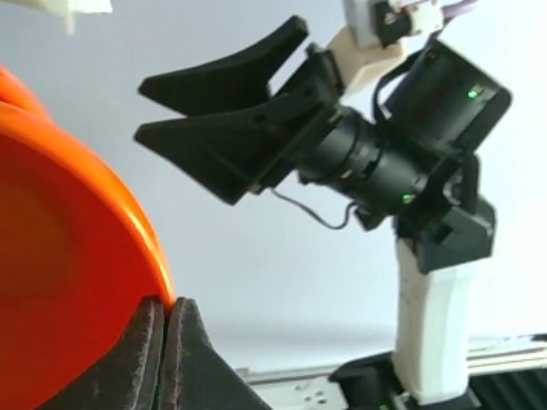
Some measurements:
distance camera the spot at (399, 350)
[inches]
24 inches.
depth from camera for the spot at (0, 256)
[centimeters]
17 centimeters.
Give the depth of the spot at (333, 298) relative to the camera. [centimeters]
96 centimeters.
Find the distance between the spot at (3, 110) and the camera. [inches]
5 inches.
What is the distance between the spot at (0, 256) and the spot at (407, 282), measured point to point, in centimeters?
43 centimeters.
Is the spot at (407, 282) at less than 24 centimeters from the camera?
No.
